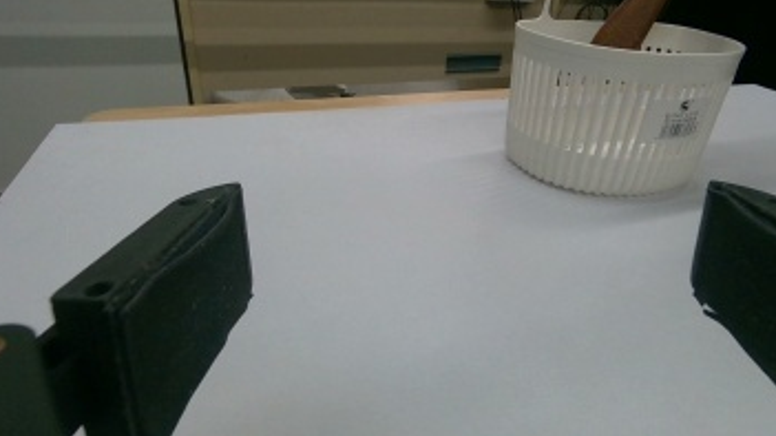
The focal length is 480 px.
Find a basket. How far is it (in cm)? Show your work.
Location: (615, 109)
Endpoints: (517, 36), (713, 123)
Span in pixels = √((713 - 517)² + (123 - 36)²) = 214 px
Physical span ≈ 14.3 cm
Distance from the camera = focal length × physical span / span in pixels = 480 × 14.3 / 214 = 32.1 cm
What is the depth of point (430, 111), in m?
0.47
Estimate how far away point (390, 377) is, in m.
0.19
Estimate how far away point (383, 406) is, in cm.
17.5
